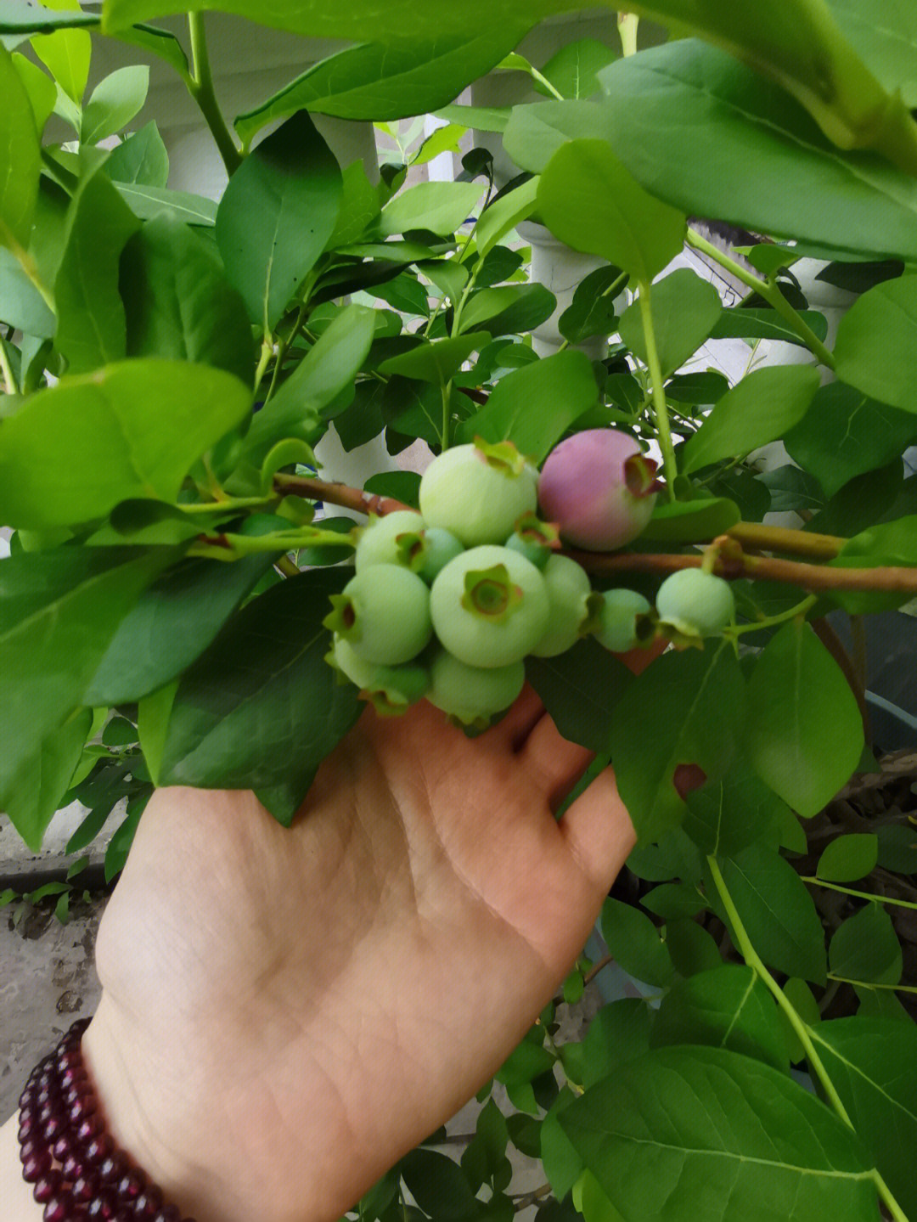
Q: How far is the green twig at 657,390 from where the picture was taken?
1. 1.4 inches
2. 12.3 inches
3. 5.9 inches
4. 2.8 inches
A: 3.
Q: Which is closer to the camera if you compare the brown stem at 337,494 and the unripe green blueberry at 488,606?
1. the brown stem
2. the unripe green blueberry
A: 2.
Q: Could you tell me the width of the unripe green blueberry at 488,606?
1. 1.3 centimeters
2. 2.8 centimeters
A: 1.
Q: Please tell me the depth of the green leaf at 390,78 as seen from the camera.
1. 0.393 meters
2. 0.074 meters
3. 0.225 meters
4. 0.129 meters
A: 4.
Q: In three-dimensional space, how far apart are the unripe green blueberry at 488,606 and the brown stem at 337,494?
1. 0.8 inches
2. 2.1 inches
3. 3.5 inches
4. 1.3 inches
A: 4.
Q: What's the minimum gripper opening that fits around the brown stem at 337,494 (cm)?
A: 0.3 centimeters
